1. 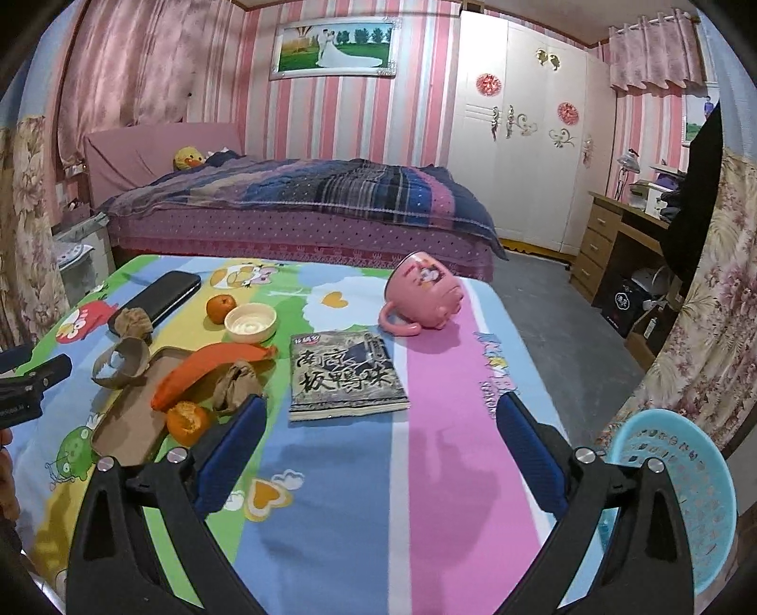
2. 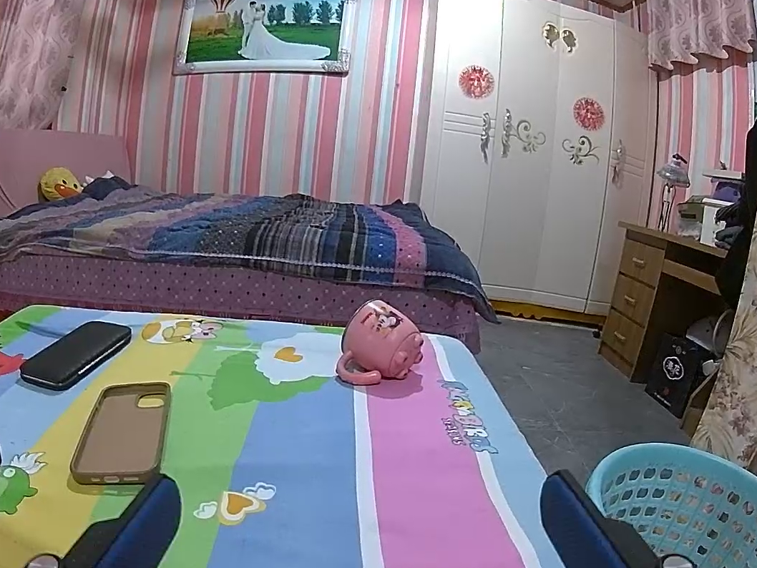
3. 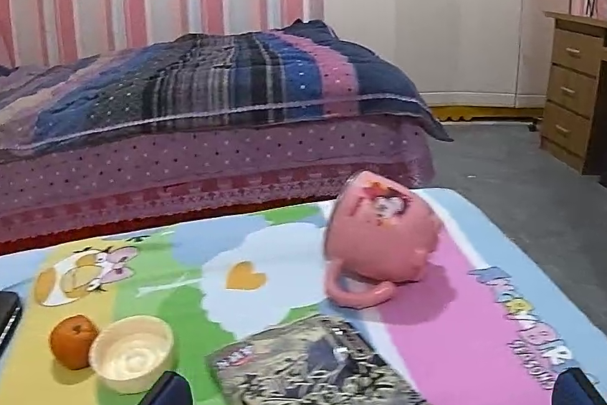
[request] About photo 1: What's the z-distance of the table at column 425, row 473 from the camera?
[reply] 19.0 centimeters
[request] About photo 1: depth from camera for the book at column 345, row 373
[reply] 25.3 centimeters
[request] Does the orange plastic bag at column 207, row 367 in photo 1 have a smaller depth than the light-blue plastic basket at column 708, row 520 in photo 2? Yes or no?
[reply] yes
